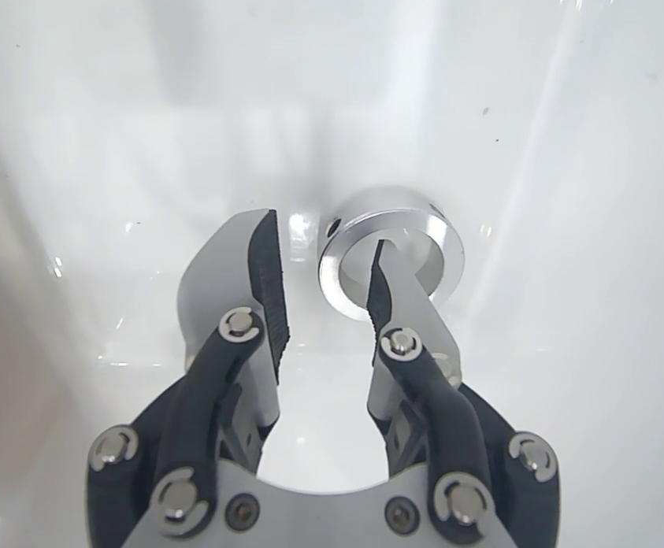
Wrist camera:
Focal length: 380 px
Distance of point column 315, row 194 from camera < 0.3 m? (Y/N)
Y
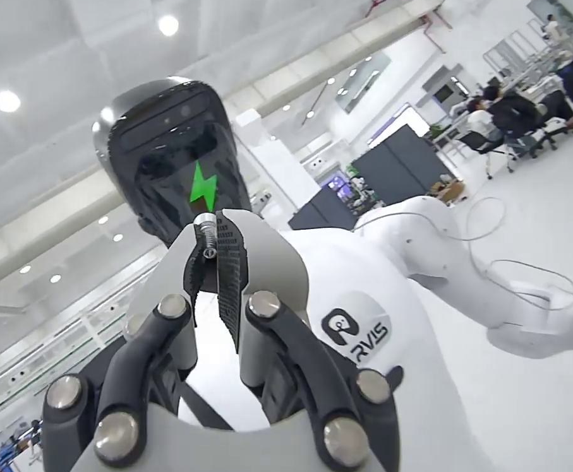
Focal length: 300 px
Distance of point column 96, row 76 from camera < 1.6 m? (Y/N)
N
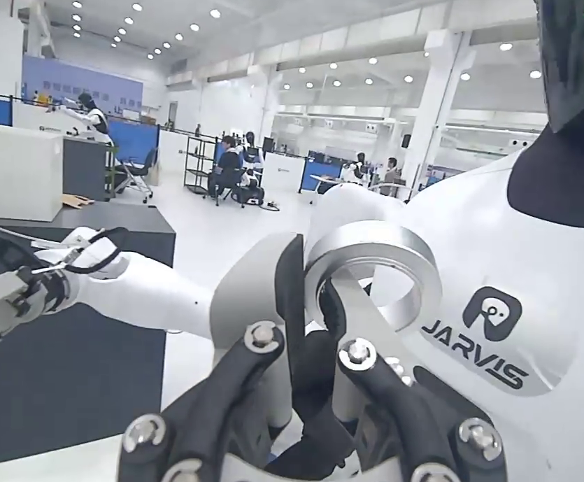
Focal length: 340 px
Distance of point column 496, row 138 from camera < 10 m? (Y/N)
Y
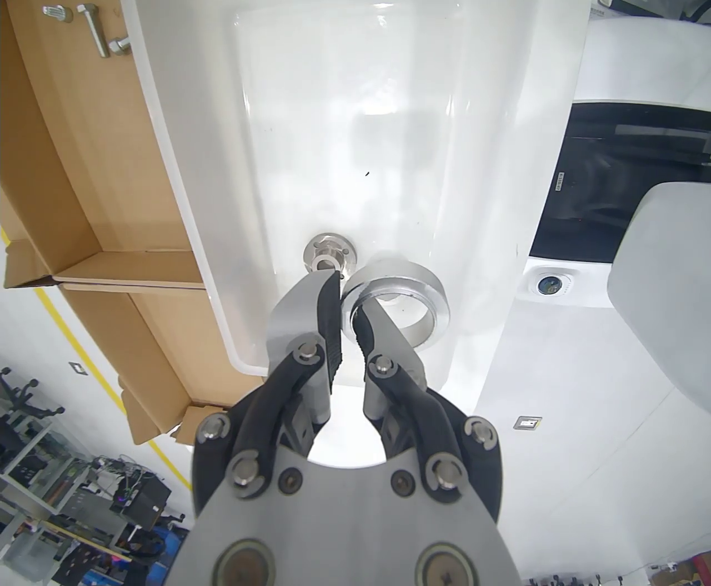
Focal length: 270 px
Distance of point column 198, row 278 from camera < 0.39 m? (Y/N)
Y
